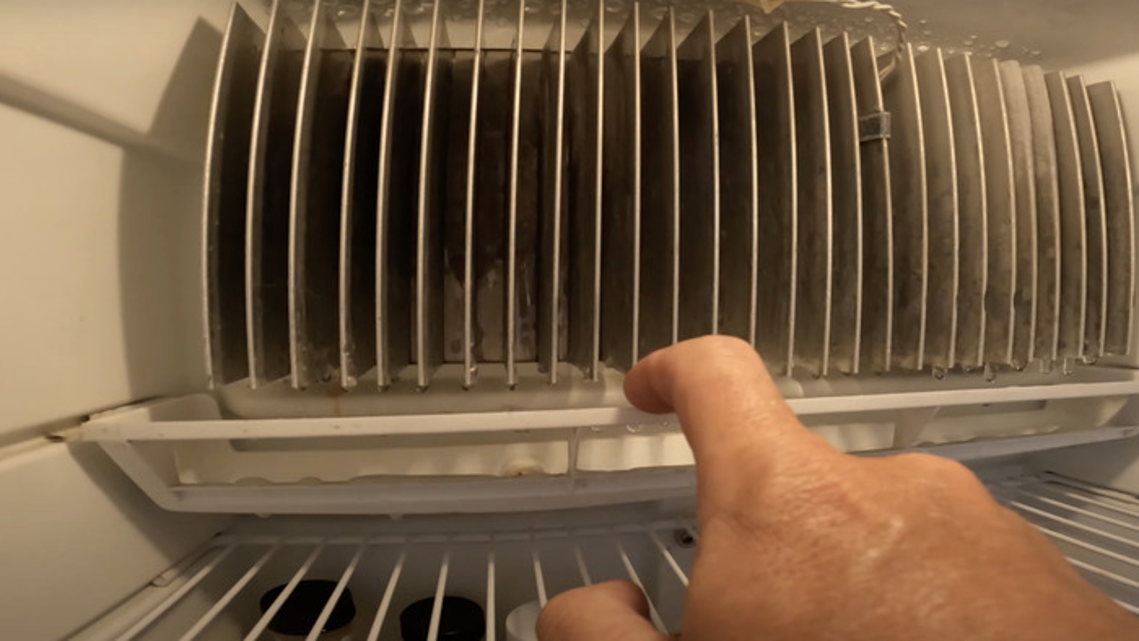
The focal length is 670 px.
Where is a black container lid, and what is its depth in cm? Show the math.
Position in the image: (308, 607)
Edge pixels: (259, 610), (355, 604)
Size in the image = √((355 − 259)² + (610 − 604)²) = 96 px
Actual size ≈ 4.5 cm
Distance = focal length × actual size ÷ size in the image = 670 × 4.5 ÷ 96 = 31.4 cm
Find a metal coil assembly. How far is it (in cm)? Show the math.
Position in the image: (646, 199)
Edge pixels: (210, 192), (1128, 212)
Size in the image = √((1128 − 210)² + (212 − 192)²) = 918 px
Actual size ≈ 40.7 cm
Distance = focal length × actual size ÷ size in the image = 670 × 40.7 ÷ 918 = 29.7 cm
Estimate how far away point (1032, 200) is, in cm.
32.3
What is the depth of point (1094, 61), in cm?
38.0
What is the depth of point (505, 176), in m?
0.30
